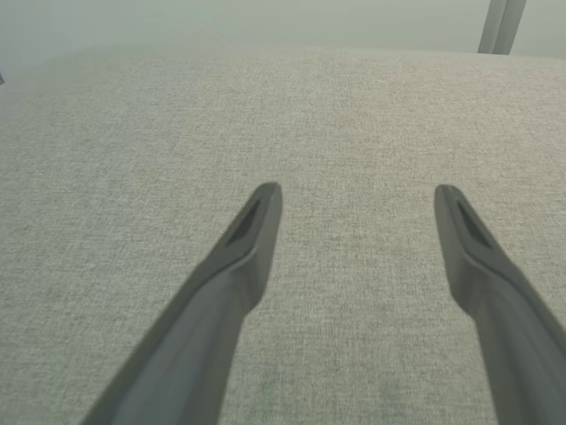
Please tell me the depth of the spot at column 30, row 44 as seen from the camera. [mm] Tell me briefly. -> About 776 mm from the camera.
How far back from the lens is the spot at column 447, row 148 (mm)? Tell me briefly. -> 245 mm, roughly.
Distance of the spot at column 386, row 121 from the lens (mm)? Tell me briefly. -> 273 mm from the camera.
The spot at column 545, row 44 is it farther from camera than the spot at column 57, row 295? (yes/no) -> yes
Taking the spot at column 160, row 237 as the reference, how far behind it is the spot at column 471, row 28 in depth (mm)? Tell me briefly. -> About 420 mm further away.
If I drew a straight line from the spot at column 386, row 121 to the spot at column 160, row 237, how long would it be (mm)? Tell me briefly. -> Approximately 173 mm.
